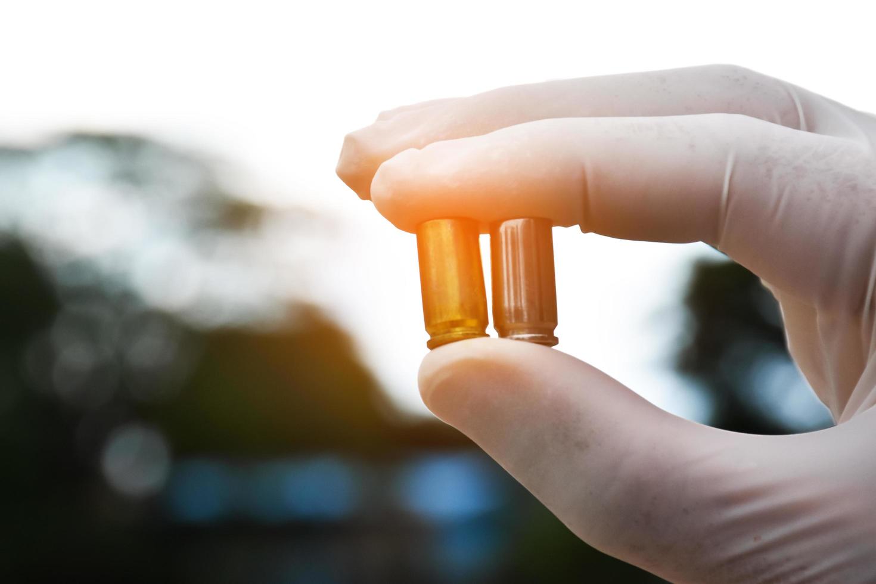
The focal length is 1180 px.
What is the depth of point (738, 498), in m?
0.174
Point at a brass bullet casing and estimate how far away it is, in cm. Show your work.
Location: (451, 280)
Edges: (446, 219), (456, 339)
Size in the image = sqrt((456 - 446)^2 + (339 - 219)^2) = 120 px
Actual size ≈ 1.8 cm
Depth = focal length * actual size / size in the image = 1180 * 1.8 / 120 = 17.7 cm
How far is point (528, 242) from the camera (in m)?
0.181
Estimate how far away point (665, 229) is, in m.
0.192
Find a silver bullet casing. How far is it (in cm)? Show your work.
Location: (524, 280)
Edges: (518, 219), (529, 341)
Size in the image = sqrt((529 - 518)^2 + (341 - 219)^2) = 122 px
Actual size ≈ 1.9 cm
Depth = focal length * actual size / size in the image = 1180 * 1.9 / 122 = 18.4 cm
